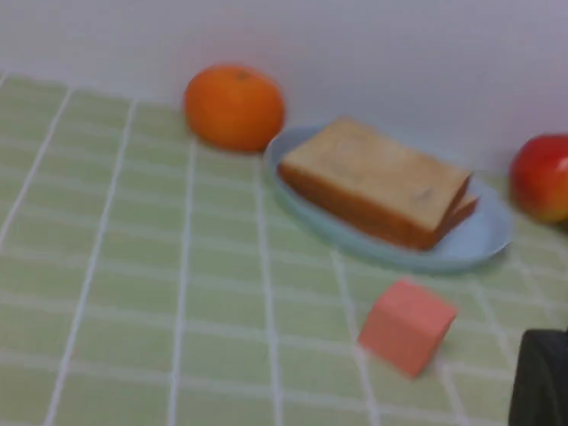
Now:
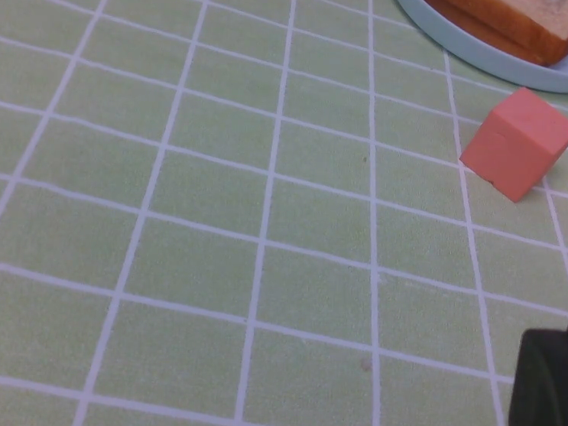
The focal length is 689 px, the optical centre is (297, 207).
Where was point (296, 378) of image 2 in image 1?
out of view
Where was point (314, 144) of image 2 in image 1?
[216, 346]
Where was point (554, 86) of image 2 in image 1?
[436, 267]
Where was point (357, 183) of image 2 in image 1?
[260, 378]
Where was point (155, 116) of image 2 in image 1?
[57, 337]
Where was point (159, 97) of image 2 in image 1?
[61, 318]
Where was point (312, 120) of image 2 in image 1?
[212, 322]
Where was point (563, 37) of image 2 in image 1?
[433, 225]
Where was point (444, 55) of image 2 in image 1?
[330, 251]
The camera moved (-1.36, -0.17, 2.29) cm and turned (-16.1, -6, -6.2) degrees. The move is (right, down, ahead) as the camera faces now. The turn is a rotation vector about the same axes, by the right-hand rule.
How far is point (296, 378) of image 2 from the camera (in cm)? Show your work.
Match in image 1: out of view, so can't triangulate
Estimated depth ≈ 23.5 cm
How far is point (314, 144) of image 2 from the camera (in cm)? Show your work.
Match in image 1: (216, 346)
Lens distortion: small
Corrected for the turn = (216, 346) rotated by (16.1, 6, 6.2) degrees = (286, 145)
Parallax in x = 286 - 314 = -28 px
Pixels from centre = 286 - 297 = -11 px
Depth = (focal length * move right - pixels from centre * move ahead) / parallax = (689 * (-1.36) - (-11) * 2.29) / (-28) = (-937.04 - (-25.19)) / (-28) = -911.85 / (-28) = 32.6 cm
